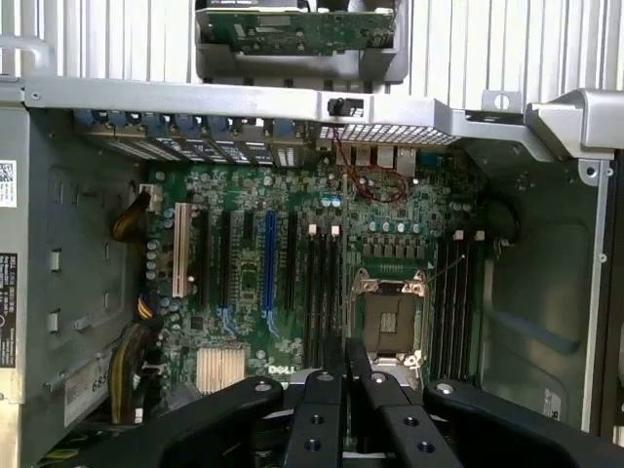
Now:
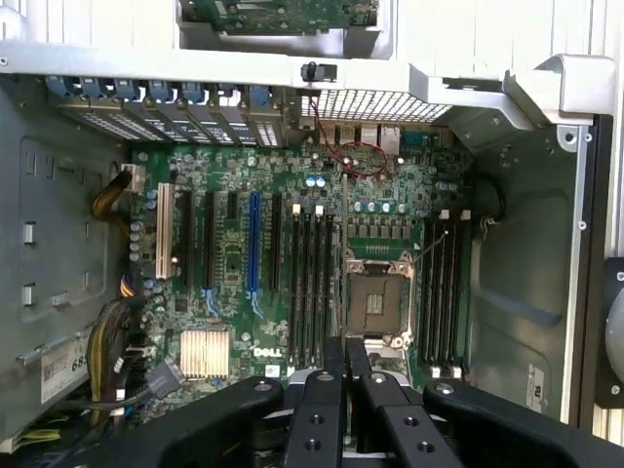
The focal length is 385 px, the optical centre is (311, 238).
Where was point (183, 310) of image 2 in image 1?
[199, 328]
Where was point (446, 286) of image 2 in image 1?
[459, 305]
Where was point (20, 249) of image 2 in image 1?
[47, 276]
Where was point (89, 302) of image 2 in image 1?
[108, 323]
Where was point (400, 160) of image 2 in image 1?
[415, 181]
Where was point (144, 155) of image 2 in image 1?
[161, 174]
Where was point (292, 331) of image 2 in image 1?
[307, 348]
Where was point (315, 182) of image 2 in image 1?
[330, 202]
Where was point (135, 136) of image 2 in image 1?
[152, 157]
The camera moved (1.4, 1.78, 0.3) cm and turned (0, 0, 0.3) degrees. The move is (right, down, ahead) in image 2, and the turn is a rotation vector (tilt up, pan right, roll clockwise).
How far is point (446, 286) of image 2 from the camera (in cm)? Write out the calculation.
Match in image 1: (459, 305)
Lens distortion: small
With the camera's turn undone = (459, 305) rotated by (0, 0, -0.3) degrees = (459, 304)
Disparity in y = 304 - 286 = 18 px
Pixels from centre = 304 - 238 = 66 px
Depth = (focal length * move down - pixels from centre * move ahead) / disparity = (385 * 1.78 - 66 * 0.3) / 18 = (685.3 - 19.8) / 18 = 665.5 / 18 = 37.0 cm
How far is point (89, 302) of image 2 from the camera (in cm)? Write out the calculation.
Match in image 1: (108, 323)
Lens distortion: small
With the camera's turn undone = (108, 323) rotated by (0, 0, -0.3) degrees = (108, 324)
Disparity in y = 324 - 302 = 22 px
Pixels from centre = 324 - 238 = 86 px
Depth = (focal length * move down - pixels from centre * move ahead) / disparity = (385 * 1.78 - 86 * 0.3) / 22 = (685.3 - 25.8) / 22 = 659.5 / 22 = 30.0 cm
